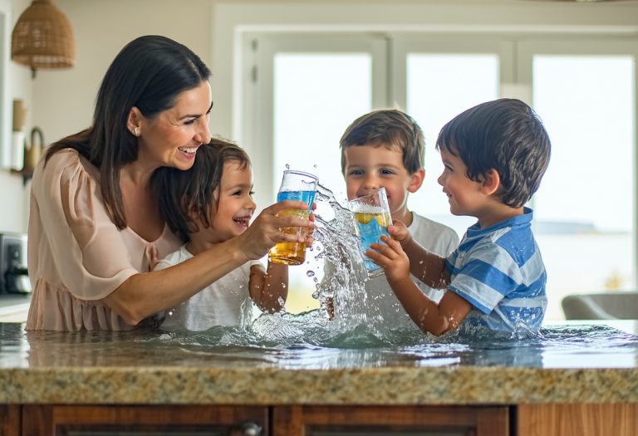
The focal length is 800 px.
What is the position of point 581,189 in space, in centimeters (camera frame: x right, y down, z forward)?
(162, -17, 495)

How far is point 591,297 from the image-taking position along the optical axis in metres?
3.76

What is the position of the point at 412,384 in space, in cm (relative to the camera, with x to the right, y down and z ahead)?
(12, 21, 103)

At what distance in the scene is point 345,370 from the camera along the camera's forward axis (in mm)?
1026

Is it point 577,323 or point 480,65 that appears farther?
point 480,65

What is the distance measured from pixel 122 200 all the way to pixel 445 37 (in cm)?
345

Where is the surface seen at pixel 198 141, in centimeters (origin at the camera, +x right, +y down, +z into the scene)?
(-27, -17, 178)

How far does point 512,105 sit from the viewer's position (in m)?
1.72

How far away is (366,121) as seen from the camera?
85.7 inches

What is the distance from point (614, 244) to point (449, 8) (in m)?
1.76

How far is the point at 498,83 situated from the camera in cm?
486

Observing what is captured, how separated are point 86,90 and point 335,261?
10.4ft

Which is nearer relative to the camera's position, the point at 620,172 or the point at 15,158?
the point at 15,158

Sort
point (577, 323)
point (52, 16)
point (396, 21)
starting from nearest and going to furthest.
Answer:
point (577, 323) → point (52, 16) → point (396, 21)

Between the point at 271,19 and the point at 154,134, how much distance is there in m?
3.05

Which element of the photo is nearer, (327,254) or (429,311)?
(429,311)

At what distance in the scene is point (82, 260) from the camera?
160cm

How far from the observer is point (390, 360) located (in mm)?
1105

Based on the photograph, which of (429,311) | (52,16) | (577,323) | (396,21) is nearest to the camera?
(429,311)

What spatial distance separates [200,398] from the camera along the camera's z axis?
1031 millimetres

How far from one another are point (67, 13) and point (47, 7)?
1.17 meters

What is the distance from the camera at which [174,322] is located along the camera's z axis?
1773mm

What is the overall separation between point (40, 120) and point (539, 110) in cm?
296
